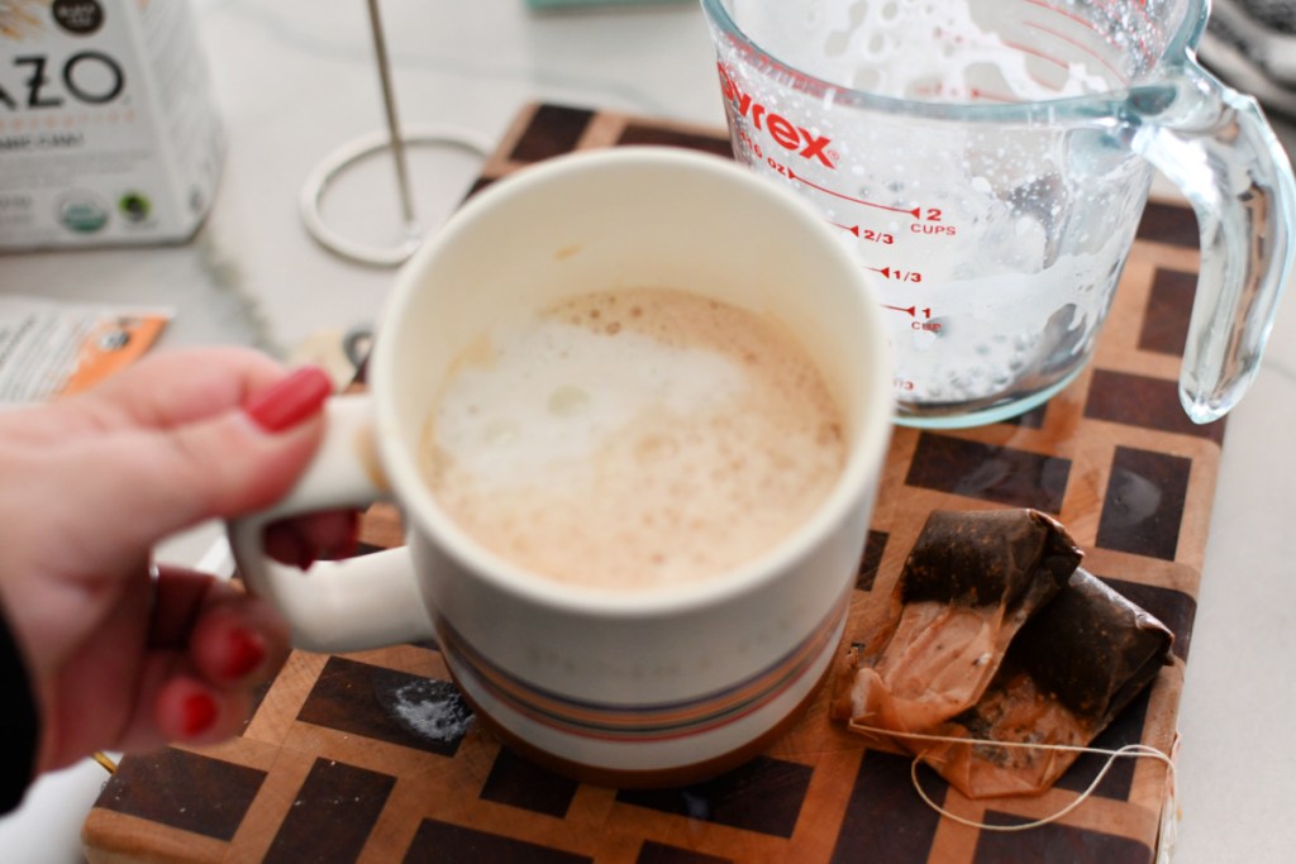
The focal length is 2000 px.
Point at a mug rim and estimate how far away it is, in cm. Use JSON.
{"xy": [648, 596], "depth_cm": 32.9}
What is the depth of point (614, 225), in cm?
39.0
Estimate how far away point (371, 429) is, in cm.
34.7
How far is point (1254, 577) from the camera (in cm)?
49.3
